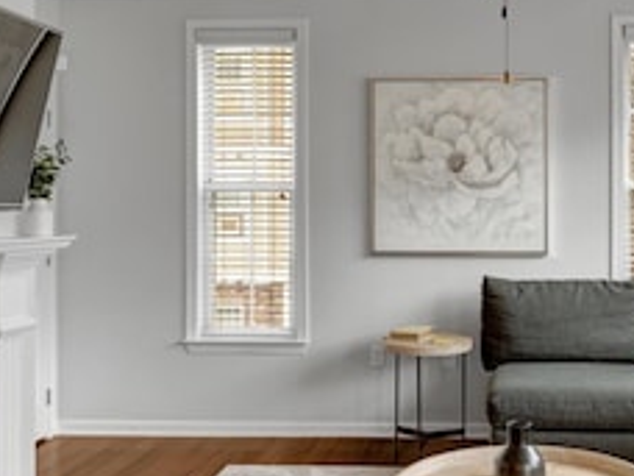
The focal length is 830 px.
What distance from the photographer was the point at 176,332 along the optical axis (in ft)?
16.0

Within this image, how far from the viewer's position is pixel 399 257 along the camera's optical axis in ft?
15.0

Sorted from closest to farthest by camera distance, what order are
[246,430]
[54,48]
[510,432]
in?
[510,432] < [54,48] < [246,430]

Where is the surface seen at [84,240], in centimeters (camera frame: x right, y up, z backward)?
(-124, -1, -496)

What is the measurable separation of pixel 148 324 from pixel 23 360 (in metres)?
1.30

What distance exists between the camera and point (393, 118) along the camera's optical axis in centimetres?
450

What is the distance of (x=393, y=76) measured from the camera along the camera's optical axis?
4.53 m

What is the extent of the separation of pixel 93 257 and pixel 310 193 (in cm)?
128

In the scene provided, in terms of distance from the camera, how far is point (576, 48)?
4312 mm

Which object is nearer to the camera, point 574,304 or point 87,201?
point 574,304

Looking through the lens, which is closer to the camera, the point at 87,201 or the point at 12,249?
the point at 12,249

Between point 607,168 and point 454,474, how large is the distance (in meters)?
2.38

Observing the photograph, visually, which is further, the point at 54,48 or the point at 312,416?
the point at 312,416

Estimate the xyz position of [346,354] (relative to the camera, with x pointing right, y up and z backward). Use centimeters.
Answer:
(19, -64, -465)

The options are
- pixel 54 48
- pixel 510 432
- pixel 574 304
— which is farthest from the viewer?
pixel 574 304

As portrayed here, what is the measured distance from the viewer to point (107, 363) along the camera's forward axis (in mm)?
4973

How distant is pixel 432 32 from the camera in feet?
14.7

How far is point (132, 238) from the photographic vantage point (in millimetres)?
4908

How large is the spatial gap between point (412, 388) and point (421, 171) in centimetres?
120

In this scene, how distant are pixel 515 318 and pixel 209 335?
5.81ft

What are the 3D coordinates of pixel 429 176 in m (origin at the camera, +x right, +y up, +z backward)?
(0.64, 0.34, -4.47)

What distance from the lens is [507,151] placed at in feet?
14.3

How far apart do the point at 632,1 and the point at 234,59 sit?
7.33 ft
